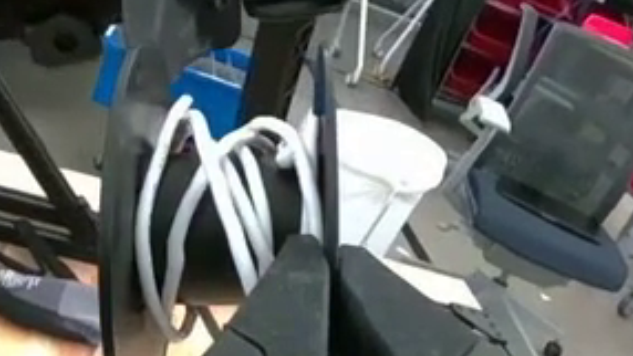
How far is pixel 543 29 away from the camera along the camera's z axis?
4.00m

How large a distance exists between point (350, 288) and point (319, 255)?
0.49 inches

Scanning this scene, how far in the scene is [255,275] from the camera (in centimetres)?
12.5

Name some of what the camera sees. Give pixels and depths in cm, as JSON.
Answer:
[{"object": "flat dark disc", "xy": [122, 226], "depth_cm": 12.4}]

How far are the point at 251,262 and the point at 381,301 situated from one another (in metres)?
0.05

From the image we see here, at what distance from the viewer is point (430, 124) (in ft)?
14.90

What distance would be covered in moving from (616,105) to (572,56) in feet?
0.72

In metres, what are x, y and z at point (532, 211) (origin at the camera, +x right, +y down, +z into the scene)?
(0.678, 0.102, 2.341)

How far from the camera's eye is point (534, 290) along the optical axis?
3.11 meters

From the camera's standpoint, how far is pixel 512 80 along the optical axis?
356.8 cm

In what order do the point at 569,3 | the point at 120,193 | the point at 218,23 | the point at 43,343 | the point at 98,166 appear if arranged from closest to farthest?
the point at 120,193, the point at 218,23, the point at 43,343, the point at 98,166, the point at 569,3

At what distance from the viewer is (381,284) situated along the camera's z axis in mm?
90

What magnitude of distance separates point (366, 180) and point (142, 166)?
1765mm

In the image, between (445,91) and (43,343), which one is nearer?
(43,343)

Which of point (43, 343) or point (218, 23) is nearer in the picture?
point (218, 23)

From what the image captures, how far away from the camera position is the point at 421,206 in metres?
3.34

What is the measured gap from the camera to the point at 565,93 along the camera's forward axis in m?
2.47

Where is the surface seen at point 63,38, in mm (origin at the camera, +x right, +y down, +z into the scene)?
(-80, -44, 218)
